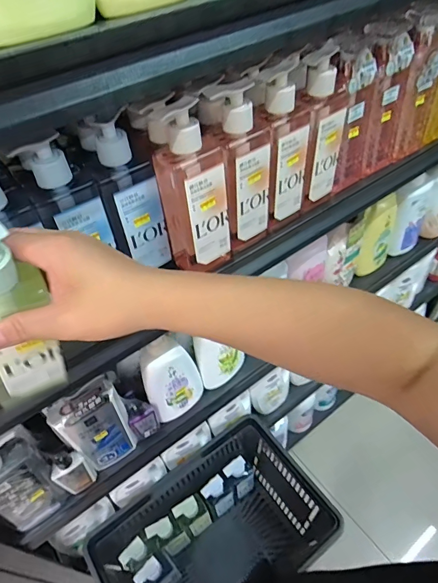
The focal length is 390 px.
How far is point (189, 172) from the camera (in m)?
0.443
